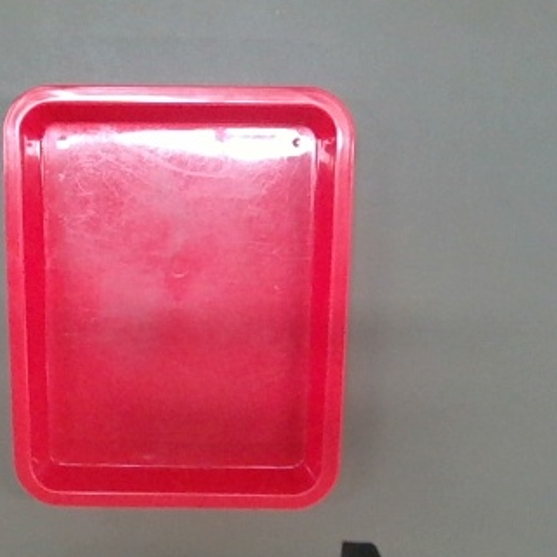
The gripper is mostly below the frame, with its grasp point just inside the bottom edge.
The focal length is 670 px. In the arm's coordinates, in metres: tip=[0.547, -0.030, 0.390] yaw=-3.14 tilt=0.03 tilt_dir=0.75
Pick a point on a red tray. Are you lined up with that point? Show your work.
Red tray: at (179, 214)
Going straight down, the gripper lands at: (184, 320)
Offset right in the image ≈ -0.004 m
Offset up in the image ≈ 0.087 m
Image right, in the arm's axes = (cos(yaw), sin(yaw)) = (cos(-3.14), sin(-3.14)) = (-1.000, -0.002)
Image up, in the arm's axes = (-sin(yaw), cos(yaw)) = (0.002, -1.000)
Move = offset right · image right + offset up · image up = -0.004 · (-1.000, -0.002) + 0.087 · (0.002, -1.000) = (0.004, -0.087) m
New position = tip + move = (0.547, -0.030) + (0.004, -0.087) = (0.551, -0.117) m
Length of the move = √(0.004² + (-0.087)²) = 0.087 m
Lined up (within 0.02 m)? 0.087 ≥ 0.02, so no
